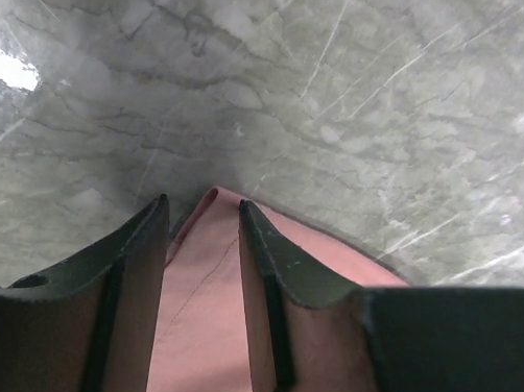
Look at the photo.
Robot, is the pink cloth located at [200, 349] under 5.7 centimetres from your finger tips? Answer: nope
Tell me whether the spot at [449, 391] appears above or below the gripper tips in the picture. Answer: below
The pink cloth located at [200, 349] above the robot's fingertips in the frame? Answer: nope
